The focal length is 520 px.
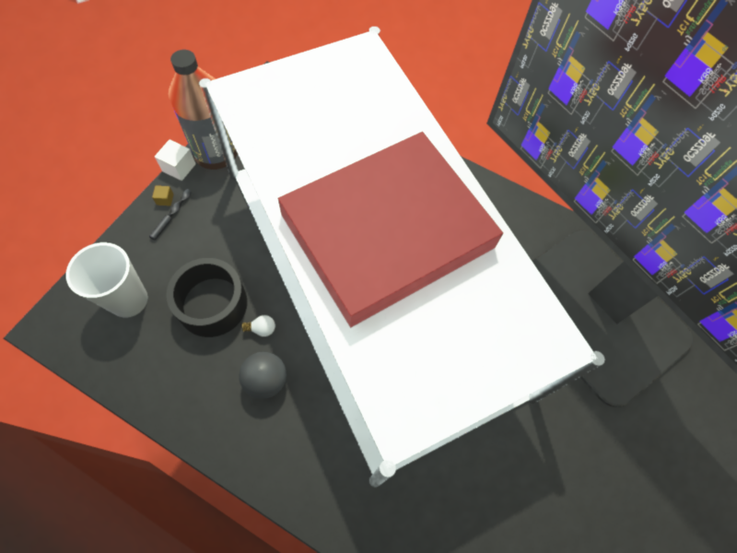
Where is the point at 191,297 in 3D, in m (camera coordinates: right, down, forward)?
(-0.240, 0.028, 0.699)

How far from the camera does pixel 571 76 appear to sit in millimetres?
533

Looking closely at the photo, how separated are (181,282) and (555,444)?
517 mm

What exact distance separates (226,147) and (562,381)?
524 mm

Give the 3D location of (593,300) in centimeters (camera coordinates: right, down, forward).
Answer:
(31.2, 3.3, 71.3)

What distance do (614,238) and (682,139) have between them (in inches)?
6.19

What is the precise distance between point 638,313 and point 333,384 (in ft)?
1.40

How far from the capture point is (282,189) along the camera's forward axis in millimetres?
556

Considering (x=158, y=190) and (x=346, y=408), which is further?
(x=158, y=190)

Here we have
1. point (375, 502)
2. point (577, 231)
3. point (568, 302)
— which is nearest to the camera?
point (375, 502)

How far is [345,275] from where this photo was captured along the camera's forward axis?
481 mm

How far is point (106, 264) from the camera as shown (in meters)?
0.65

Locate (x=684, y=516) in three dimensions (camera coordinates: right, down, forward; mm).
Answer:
(375, 285, 611)

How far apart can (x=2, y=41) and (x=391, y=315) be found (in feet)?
7.16

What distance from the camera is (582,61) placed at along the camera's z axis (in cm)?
51.1

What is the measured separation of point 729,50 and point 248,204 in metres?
0.58

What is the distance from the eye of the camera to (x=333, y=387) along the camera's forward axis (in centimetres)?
64.9

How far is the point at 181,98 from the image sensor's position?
0.66 meters

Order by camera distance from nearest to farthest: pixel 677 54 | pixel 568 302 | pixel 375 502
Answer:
pixel 677 54 < pixel 375 502 < pixel 568 302

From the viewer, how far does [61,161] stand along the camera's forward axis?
170.7cm

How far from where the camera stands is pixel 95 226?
1.61 meters

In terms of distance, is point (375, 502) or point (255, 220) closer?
point (375, 502)
